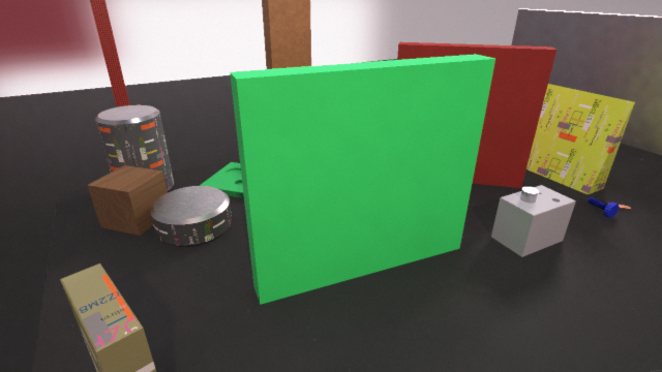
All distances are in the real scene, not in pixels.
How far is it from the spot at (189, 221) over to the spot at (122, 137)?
0.151 m

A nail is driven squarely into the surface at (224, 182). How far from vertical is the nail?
0 deg

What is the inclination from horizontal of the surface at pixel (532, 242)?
90 deg

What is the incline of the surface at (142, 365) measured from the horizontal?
90 deg

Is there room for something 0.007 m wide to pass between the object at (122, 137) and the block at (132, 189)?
Nope

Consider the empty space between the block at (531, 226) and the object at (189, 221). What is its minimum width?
0.298 m

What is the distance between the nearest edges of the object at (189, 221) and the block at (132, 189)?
0.007 m

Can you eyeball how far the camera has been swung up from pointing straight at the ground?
63 deg

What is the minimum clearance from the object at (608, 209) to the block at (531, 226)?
0.088 m

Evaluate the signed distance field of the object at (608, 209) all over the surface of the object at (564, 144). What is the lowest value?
0.035 m

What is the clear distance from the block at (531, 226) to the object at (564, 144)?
0.131 m

